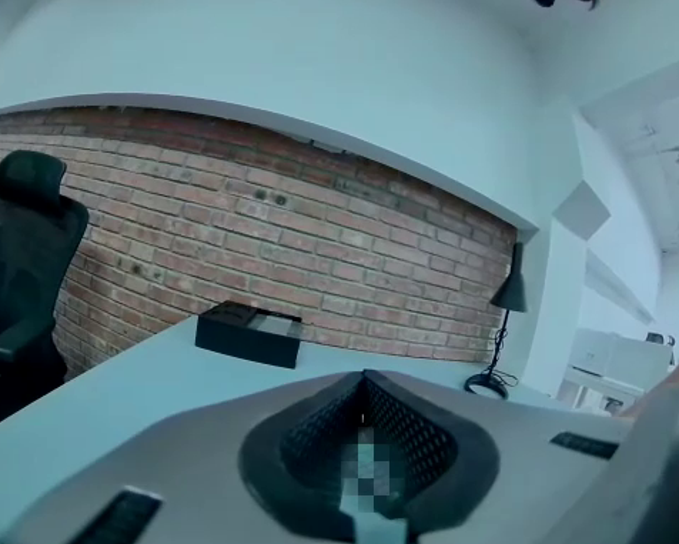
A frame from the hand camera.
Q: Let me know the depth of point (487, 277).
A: around 80 cm
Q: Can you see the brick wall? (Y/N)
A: Y
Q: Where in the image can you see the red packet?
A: not in view
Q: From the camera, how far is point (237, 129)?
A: around 63 cm
